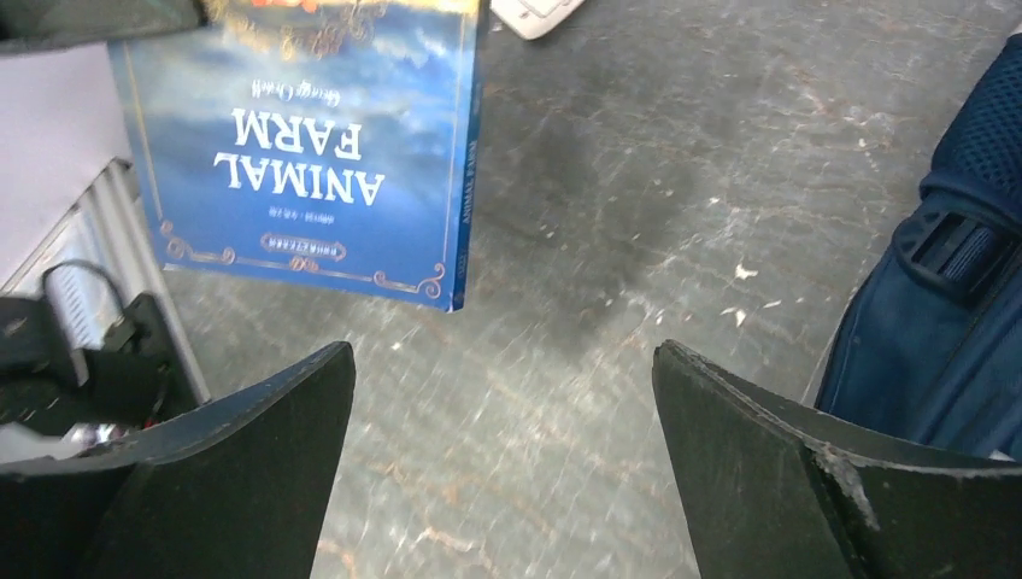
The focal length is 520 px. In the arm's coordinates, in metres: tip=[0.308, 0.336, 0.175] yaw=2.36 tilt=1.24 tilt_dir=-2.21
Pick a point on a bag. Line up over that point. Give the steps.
Bag: at (938, 391)
Going straight down, the gripper lands at: (620, 405)
Offset right in the picture ≈ 0.125 m
Offset up in the picture ≈ -0.008 m (measured in the arm's xy plane; from this camera angle, the point appears above the landing spot)
Picture right, in the arm's axes = (cos(yaw), sin(yaw)) = (cos(2.36), sin(2.36)) = (-0.710, 0.704)
Picture up, in the arm's axes = (-sin(yaw), cos(yaw)) = (-0.704, -0.710)
Move = offset right × picture right + offset up × picture up = 0.125 × (-0.710, 0.704) + (-0.008) × (-0.704, -0.710) = (-0.083, 0.094) m
Goal = tip + move = (0.308, 0.336) + (-0.083, 0.094) = (0.225, 0.430) m
Length of the move = √((-0.083)² + 0.094²) = 0.125 m
Lined up before moving (within 0.02 m)? 0.125 ≥ 0.02, so no
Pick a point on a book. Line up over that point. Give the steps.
Book: at (303, 105)
Going straight down, the gripper lands at: (620, 405)
Offset right in the picture ≈ -0.082 m
Offset up in the picture ≈ 0.103 m
Picture right, in the arm's axes = (cos(yaw), sin(yaw)) = (cos(2.36), sin(2.36)) = (-0.710, 0.704)
Picture up, in the arm's axes = (-sin(yaw), cos(yaw)) = (-0.704, -0.710)
Move = offset right × picture right + offset up × picture up = -0.082 × (-0.710, 0.704) + 0.103 × (-0.704, -0.710) = (-0.014, -0.131) m
Goal = tip + move = (0.308, 0.336) + (-0.014, -0.131) = (0.294, 0.205) m
Length of the move = √((-0.014)² + (-0.131)²) = 0.132 m
Lined up before moving (within 0.02 m)? 0.132 ≥ 0.02, so no
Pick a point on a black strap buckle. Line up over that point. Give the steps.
Black strap buckle: at (956, 247)
Going straight down, the gripper lands at: (620, 405)
Offset right in the picture ≈ 0.149 m
Offset up in the picture ≈ 0.049 m
Picture right, in the arm's axes = (cos(yaw), sin(yaw)) = (cos(2.36), sin(2.36)) = (-0.710, 0.704)
Picture up, in the arm's axes = (-sin(yaw), cos(yaw)) = (-0.704, -0.710)
Move = offset right × picture right + offset up × picture up = 0.149 × (-0.710, 0.704) + 0.049 × (-0.704, -0.710) = (-0.140, 0.070) m
Goal = tip + move = (0.308, 0.336) + (-0.140, 0.070) = (0.168, 0.406) m
Length of the move = √((-0.140)² + 0.070²) = 0.157 m
Lined up before moving (within 0.02 m)? 0.157 ≥ 0.02, so no
